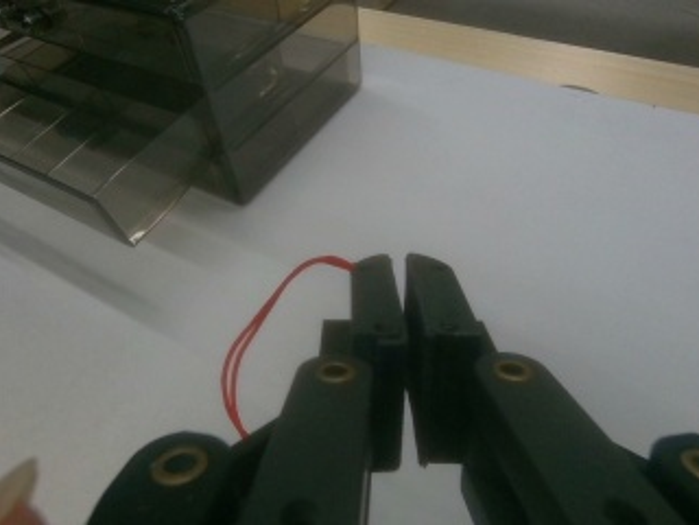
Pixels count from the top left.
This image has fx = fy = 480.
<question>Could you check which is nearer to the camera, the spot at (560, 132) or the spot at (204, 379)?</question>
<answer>The spot at (204, 379)</answer>
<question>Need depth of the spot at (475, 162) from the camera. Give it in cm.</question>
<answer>27.9cm</answer>
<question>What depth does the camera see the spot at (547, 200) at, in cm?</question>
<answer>25.8cm</answer>
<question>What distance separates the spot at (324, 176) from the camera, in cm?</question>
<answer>28.0cm</answer>
